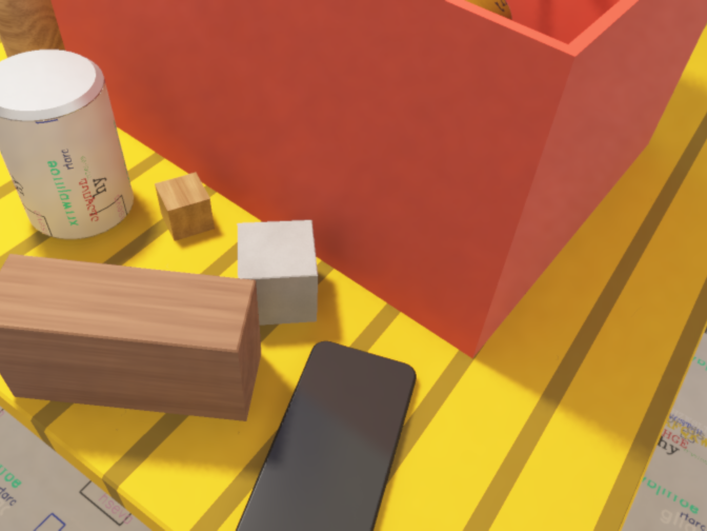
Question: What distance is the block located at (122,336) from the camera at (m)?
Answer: 0.345 meters

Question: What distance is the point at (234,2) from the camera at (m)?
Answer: 0.385 meters

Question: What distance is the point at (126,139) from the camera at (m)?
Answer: 0.560 meters

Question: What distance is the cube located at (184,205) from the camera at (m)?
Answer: 0.470 meters

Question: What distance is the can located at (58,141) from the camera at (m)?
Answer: 0.418 meters

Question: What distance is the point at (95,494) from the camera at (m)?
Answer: 1.263 meters

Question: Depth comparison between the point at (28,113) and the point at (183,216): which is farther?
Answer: the point at (183,216)

